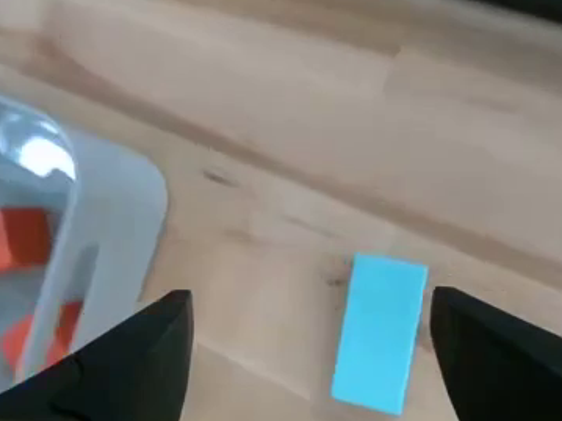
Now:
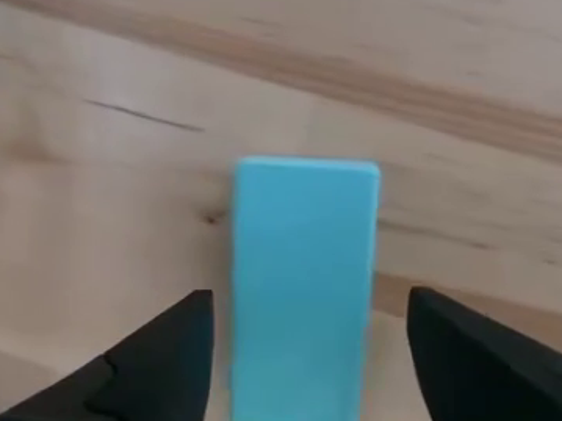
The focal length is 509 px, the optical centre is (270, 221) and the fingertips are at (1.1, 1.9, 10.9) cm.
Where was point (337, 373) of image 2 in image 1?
[393, 374]
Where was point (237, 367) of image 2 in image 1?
[338, 365]
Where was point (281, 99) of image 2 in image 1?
[380, 225]
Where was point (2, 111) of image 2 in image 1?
[231, 214]
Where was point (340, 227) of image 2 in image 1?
[404, 298]
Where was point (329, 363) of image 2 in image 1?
[389, 368]
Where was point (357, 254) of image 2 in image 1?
[412, 313]
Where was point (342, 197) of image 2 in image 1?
[407, 282]
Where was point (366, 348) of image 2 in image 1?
[411, 365]
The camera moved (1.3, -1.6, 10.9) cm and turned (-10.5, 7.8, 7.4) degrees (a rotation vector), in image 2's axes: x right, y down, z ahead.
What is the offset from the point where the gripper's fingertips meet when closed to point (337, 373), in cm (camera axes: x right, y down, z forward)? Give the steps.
In image 1: (393, 374)
Lens distortion: small
With the camera's turn undone = (393, 374) rotated by (10.5, -7.8, -7.4) degrees = (330, 263)
Shift in y = 263 − 373 = -110 px
Pixels from centre = 263 − 221 = 42 px
Depth = (focal length × move down − pixels from centre × move ahead) / shift = (509 × (-1.6) − 42 × 10.9) / (-110) = (-814.4 − 457.8) / (-110) = -1272.2 / (-110) = 11.6 cm
Right of the camera = (x − centre x) × depth / focal length = (337 − 270) × 11.6 / 509 = 1.5 cm
Down from the camera = (y − centre y) × depth / focal length = (373 − 221) × 11.6 / 509 = 3.5 cm
From the fingertips = (right, down, depth) − fingertips = (1.5, 3.5, 11.6) − (1.1, 1.9, 10.9) = (0.4, 1.6, 0.7) cm
If I closed now, would that point be between the fingertips? maybe
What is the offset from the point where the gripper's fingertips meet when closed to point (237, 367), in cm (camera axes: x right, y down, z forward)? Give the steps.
In image 1: (338, 365)
Lens distortion: small
With the camera's turn undone = (338, 365) rotated by (10.5, -7.8, -7.4) degrees = (279, 262)
Shift in y = 262 − 367 = -105 px
Pixels from centre = 262 − 221 = 41 px
Depth = (focal length × move down − pixels from centre × move ahead) / shift = (509 × (-1.6) − 41 × 10.9) / (-105) = (-814.4 − 446.9) / (-105) = -1261.3 / (-105) = 12.0 cm
Right of the camera = (x − centre x) × depth / focal length = (237 − 270) × 12.0 / 509 = -0.8 cm
Down from the camera = (y − centre y) × depth / focal length = (367 − 221) × 12.0 / 509 = 3.4 cm
From the fingertips = (right, down, depth) − fingertips = (-0.8, 3.4, 12.0) − (1.1, 1.9, 10.9) = (-1.9, 1.5, 1.1) cm
If I closed now, would that point be between the fingertips? no
